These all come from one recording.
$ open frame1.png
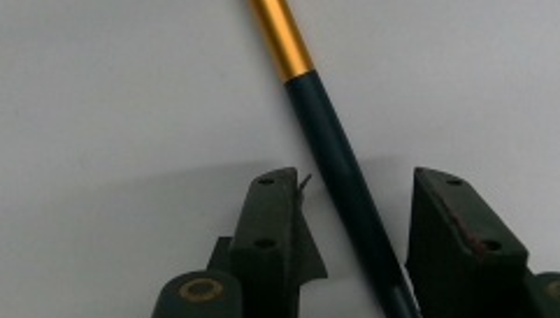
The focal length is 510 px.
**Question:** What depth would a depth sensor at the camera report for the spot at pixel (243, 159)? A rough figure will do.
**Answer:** 11 cm.

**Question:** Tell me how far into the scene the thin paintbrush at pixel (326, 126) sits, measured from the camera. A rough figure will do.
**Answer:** 11 cm.

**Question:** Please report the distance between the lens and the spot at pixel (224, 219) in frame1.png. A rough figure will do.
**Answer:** 11 cm.

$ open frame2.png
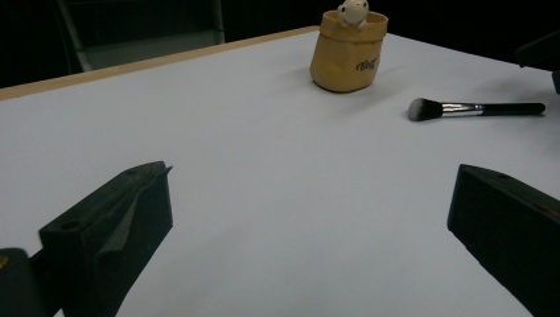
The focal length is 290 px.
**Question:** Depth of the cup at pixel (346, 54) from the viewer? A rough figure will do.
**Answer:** 32 cm.

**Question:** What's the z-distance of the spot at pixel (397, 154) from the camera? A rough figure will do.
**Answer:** 25 cm.

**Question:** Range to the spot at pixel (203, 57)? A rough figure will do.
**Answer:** 44 cm.

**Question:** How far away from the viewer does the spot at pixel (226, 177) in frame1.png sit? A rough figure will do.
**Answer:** 11 cm.

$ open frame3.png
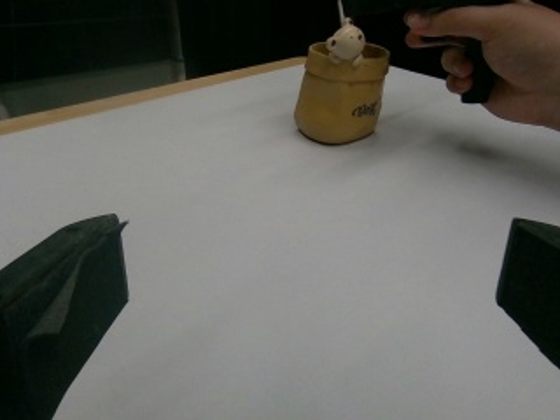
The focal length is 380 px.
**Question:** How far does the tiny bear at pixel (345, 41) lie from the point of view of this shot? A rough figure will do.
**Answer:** 30 cm.

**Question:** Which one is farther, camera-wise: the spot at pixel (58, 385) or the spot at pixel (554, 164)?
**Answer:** The spot at pixel (554, 164).

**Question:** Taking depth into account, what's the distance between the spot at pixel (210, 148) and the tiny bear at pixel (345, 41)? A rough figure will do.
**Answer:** 15 cm.

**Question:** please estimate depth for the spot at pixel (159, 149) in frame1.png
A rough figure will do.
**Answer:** 11 cm.

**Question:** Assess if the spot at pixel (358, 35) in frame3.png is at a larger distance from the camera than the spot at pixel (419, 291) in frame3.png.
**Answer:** Yep.

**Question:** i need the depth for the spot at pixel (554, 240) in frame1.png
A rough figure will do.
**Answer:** 11 cm.

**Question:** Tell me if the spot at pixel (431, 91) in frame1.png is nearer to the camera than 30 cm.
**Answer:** Yep.

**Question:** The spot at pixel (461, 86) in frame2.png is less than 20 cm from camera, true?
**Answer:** Nope.

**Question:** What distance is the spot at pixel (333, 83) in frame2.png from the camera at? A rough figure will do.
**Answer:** 34 cm.

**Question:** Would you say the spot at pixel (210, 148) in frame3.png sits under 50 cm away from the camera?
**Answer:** Yep.

